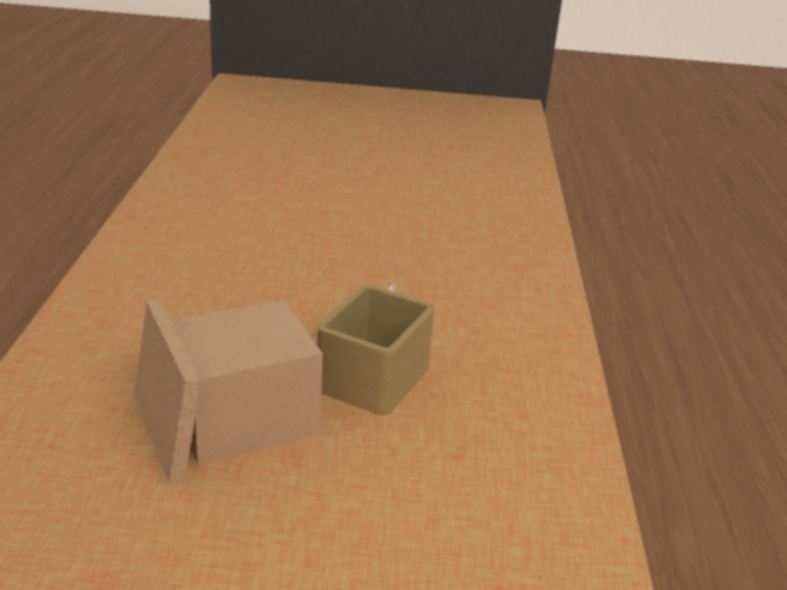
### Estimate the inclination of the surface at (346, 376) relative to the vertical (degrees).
0

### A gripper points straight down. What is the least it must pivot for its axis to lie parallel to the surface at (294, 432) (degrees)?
0

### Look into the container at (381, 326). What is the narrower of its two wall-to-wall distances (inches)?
2.6

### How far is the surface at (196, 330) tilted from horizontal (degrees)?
0

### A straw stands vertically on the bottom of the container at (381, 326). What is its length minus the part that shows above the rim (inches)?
2.5

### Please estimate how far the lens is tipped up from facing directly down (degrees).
59

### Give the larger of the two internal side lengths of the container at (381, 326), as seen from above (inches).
3.4

